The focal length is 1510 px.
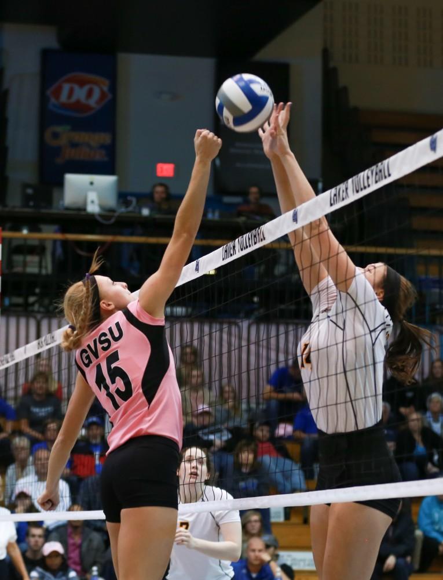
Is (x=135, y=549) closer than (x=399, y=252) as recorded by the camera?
Yes

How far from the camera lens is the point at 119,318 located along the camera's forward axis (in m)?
5.82

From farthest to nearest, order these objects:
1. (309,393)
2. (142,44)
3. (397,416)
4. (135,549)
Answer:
(142,44)
(397,416)
(309,393)
(135,549)

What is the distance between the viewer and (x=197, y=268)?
782 cm

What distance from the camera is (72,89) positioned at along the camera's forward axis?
1068 inches

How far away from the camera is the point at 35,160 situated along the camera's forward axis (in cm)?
2723

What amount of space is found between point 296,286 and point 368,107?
1060cm

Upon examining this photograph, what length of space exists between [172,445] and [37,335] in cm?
1245

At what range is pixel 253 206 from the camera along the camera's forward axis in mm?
22965

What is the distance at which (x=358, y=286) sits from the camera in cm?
592

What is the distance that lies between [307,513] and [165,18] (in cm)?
1015

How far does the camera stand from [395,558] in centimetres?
1498

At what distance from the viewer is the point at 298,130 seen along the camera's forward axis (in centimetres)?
2838

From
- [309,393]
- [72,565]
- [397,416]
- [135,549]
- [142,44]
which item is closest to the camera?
[135,549]

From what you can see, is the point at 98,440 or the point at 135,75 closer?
the point at 98,440

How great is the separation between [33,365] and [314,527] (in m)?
11.9

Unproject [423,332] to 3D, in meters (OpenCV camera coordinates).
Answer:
(0.90, 0.19, 6.72)

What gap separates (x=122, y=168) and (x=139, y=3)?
4.58m

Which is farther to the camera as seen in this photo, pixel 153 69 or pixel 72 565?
pixel 153 69

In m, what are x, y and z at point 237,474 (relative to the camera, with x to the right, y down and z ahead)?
(0.14, 1.57, 12.85)

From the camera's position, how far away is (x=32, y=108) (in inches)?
1075

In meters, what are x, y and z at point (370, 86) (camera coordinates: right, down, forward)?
(2.87, -3.92, 29.05)

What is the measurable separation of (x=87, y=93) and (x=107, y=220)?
25.8 feet
